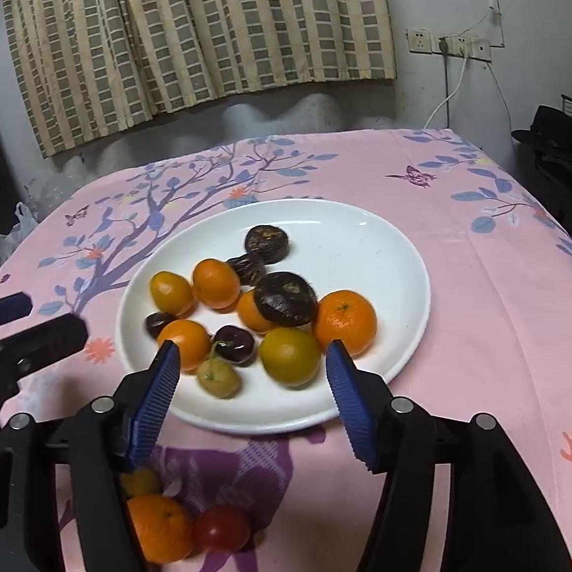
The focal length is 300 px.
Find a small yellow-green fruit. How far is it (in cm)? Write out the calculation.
Pixel: (219, 377)
Edges: (201, 364), (237, 393)
Apparent size = √((237 − 201)² + (393 − 364)²) = 46 px
True size ≈ 3.0 cm
Depth = focal length × true size / apparent size = 300 × 3.0 / 46 = 19.6 cm
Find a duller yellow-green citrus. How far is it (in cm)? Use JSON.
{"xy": [290, 356], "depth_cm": 17.3}
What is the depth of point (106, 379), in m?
0.225
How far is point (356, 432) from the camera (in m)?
0.078
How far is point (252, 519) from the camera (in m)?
0.128
